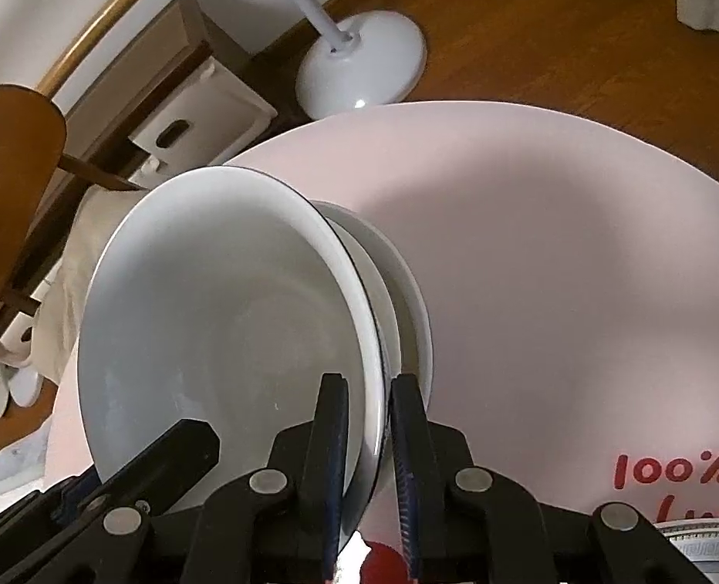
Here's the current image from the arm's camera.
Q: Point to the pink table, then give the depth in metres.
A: (644, 299), 0.18 m
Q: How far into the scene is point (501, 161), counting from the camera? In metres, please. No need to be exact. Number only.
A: 0.22
